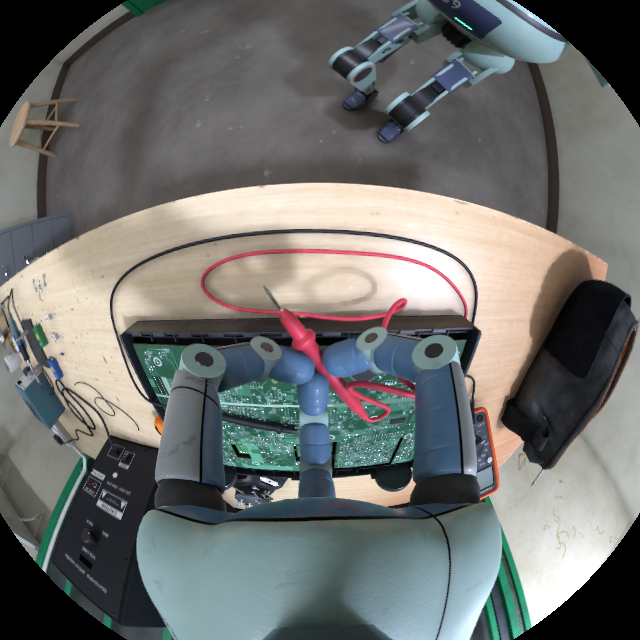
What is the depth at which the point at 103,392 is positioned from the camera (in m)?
0.246

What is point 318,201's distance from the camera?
0.505 feet

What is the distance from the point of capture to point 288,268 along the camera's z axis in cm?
17.7

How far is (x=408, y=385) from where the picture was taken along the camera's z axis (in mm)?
119

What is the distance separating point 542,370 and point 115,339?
59.3cm

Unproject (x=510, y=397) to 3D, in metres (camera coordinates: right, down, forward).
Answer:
(0.330, 0.134, 0.275)

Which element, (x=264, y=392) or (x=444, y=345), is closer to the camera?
(x=444, y=345)

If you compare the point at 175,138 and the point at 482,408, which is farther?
the point at 175,138

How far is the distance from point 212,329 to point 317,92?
1031mm

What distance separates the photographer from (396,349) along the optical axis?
0.087 metres

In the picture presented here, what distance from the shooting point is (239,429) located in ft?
0.742

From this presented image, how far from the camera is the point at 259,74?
1.708 ft

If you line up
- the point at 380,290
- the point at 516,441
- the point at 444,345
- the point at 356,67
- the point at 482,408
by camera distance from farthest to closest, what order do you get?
1. the point at 516,441
2. the point at 356,67
3. the point at 482,408
4. the point at 380,290
5. the point at 444,345

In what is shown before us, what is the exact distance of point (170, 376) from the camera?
0.191 metres

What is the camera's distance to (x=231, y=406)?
20.8cm

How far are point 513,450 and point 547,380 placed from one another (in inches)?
16.75

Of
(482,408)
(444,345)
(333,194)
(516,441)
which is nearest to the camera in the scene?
(444,345)

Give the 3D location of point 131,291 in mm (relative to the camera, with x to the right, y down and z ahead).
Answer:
(-197, -30, 176)

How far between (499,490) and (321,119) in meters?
1.623

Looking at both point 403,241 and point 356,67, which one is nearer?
point 403,241

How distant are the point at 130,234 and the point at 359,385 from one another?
236 millimetres

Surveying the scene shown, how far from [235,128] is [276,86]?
0.858 feet

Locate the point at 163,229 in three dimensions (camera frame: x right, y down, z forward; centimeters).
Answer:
(-13.8, -8.0, 15.4)
